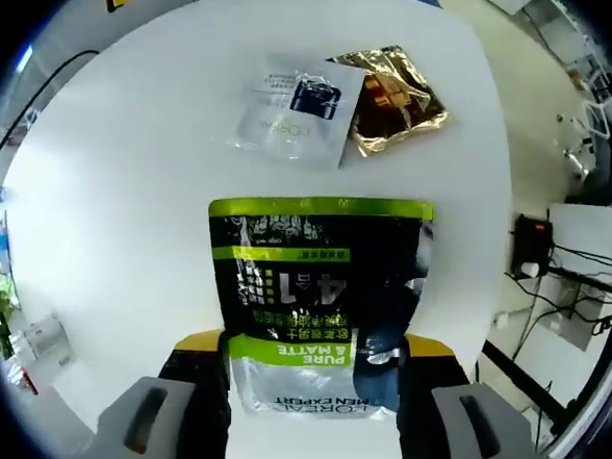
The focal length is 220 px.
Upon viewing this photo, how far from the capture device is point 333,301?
10.8 cm

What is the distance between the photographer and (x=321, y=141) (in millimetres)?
103

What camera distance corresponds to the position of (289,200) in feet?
0.347

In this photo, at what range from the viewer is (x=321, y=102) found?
0.328 feet

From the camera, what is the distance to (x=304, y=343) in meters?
0.112

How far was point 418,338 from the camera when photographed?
9.0 centimetres

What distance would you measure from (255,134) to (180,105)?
0.059 metres

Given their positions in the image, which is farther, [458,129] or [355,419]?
[355,419]

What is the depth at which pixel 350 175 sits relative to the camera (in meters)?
0.105

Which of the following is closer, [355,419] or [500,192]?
[500,192]

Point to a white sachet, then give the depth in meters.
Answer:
(294,109), 0.102 meters

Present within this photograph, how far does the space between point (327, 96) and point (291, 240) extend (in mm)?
77

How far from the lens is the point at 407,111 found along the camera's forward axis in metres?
0.099

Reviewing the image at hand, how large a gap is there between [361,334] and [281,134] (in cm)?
11.5

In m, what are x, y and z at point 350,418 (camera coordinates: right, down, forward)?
(0.033, 0.147, 0.121)

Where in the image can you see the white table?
(101, 182)

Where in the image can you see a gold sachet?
(391, 104)

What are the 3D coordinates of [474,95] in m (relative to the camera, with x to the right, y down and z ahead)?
(0.112, -0.093, 0.095)

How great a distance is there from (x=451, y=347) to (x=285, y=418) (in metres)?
0.135
